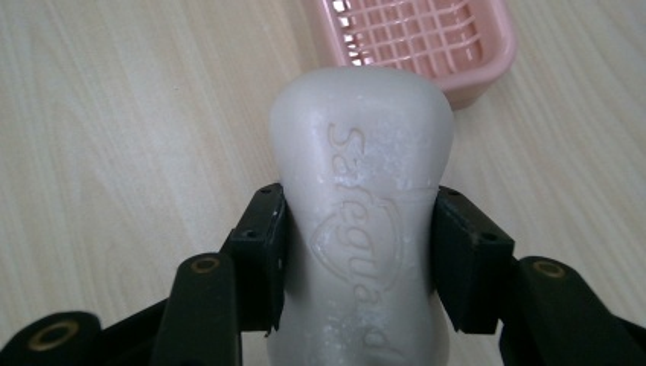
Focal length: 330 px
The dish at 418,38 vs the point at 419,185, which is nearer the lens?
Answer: That's the point at 419,185.
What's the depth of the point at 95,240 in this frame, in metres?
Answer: Looks like 0.166 m.
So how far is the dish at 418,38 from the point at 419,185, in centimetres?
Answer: The distance is about 12.4 cm.
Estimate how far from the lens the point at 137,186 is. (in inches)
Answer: About 6.7 in.
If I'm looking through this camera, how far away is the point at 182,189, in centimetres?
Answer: The camera is 17.1 cm from the point at 182,189.
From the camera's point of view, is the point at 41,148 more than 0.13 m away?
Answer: yes
